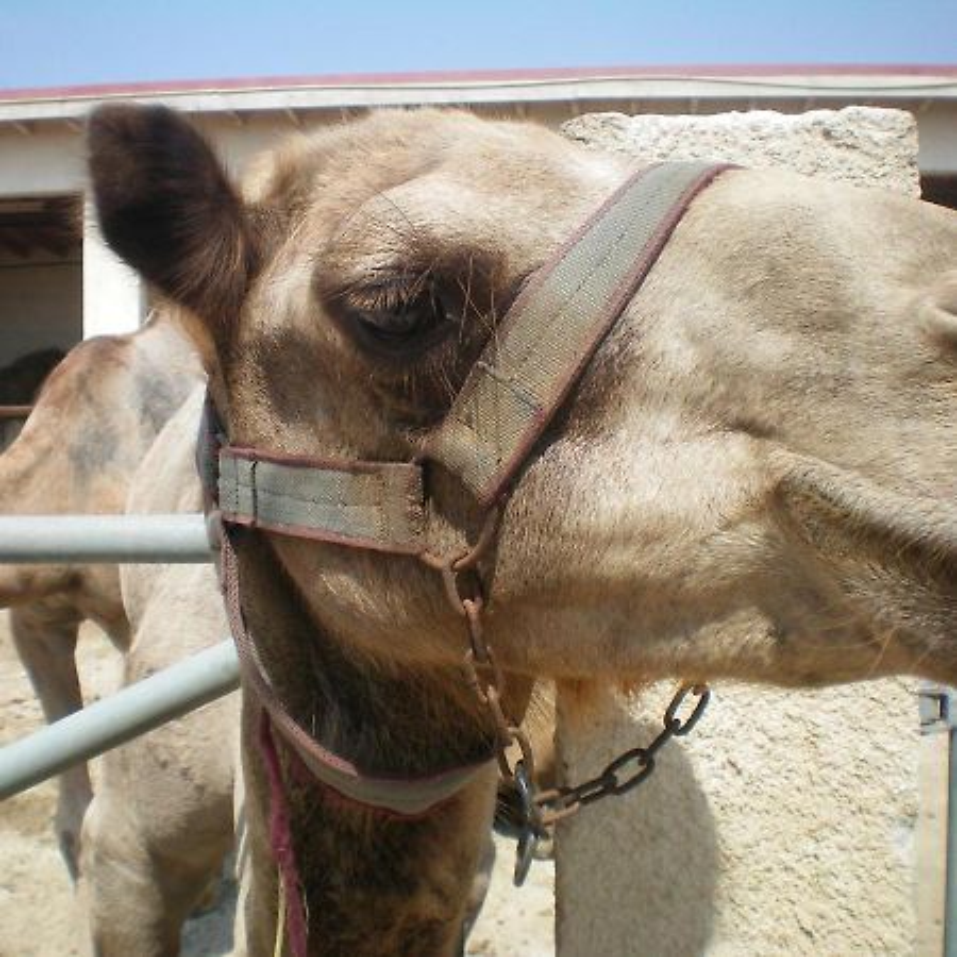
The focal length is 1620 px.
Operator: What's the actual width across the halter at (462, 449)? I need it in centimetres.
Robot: 29.5 centimetres.
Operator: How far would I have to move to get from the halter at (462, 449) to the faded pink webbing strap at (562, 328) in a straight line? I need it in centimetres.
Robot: 8.4 centimetres.
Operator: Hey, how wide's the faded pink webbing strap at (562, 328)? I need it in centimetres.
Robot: 4.7 centimetres.
